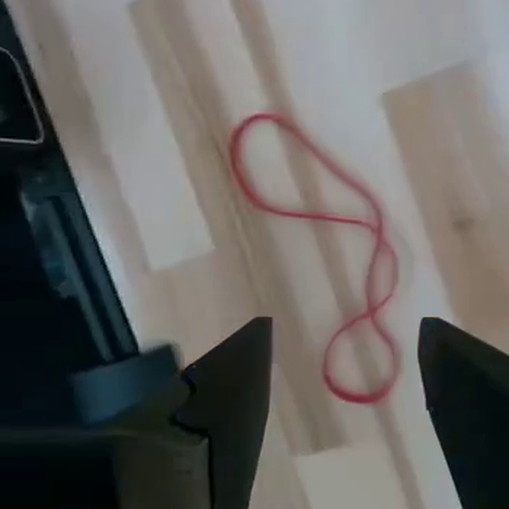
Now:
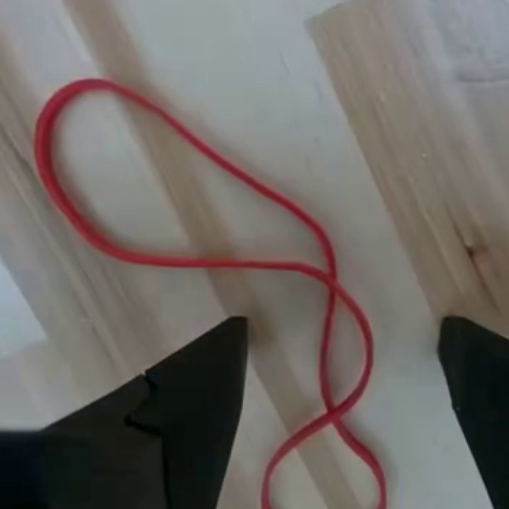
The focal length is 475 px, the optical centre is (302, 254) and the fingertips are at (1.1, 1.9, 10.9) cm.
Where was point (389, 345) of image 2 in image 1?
[407, 274]
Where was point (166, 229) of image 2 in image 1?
[291, 197]
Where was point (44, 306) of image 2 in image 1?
[216, 233]
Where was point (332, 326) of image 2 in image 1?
[376, 260]
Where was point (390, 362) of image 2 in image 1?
[407, 285]
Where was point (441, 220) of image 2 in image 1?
[442, 206]
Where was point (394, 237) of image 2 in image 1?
[416, 213]
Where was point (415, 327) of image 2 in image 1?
[425, 265]
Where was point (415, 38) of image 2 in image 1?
[437, 108]
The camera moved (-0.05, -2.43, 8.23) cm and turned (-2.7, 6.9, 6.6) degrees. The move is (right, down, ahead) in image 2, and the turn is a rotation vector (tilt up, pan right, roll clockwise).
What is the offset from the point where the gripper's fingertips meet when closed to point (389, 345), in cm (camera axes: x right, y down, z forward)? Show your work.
Same point in image 1: (407, 274)
Lens distortion: small
Corrected for the turn = (407, 274) rotated by (2.7, -6.9, -6.6) degrees = (349, 243)
Shift in y = 243 − 345 = -102 px
Pixels from centre = 243 − 254 = -11 px
Depth = (focal length × move down − pixels from centre × move ahead) ÷ shift = (475 × (-2.43) − (-11) × 8.23) ÷ (-102) = (-1154.25 − (-90.53)) ÷ (-102) = -1063.72 ÷ (-102) = 10.4 cm
Right of the camera = (x − centre x) × depth ÷ focal length = (389 − 302) × 10.4 ÷ 475 = 1.9 cm
Down from the camera = (y − centre y) × depth ÷ focal length = (345 − 254) × 10.4 ÷ 475 = 2.0 cm
Offset = (right, down, depth) − fingertips = (1.9, 2.0, 10.4) − (1.1, 1.9, 10.9) = (0.8, 0.1, -0.5) cm
Between the fingers? yes
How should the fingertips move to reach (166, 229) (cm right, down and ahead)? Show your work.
Same point in image 1: (291, 197)
Lens distortion: small
Corrected for the turn = (291, 197) rotated by (2.7, -6.9, -6.6) degrees = (225, 178)
Shift in x = 225 − 166 = 59 px
Pixels from centre = 225 − 302 = -77 px
Depth = (focal length × move right − pixels from centre × move ahead) ÷ shift = (475 × (-0.05) − (-77) × 8.23) ÷ 59 = (-23.75 − (-633.71)) ÷ 59 = 609.96 ÷ 59 = 10.3 cm
Right of the camera = (x − centre x) × depth ÷ focal length = (166 − 302) × 10.3 ÷ 475 = -2.9 cm
Down from the camera = (y − centre y) × depth ÷ focal length = (229 − 254) × 10.3 ÷ 475 = -0.5 cm
Offset = (right, down, depth) − fingertips = (-2.9, -0.5, 10.3) − (1.1, 1.9, 10.9) = (-4.0, -2.4, -0.6) cm
Between the fingers? no
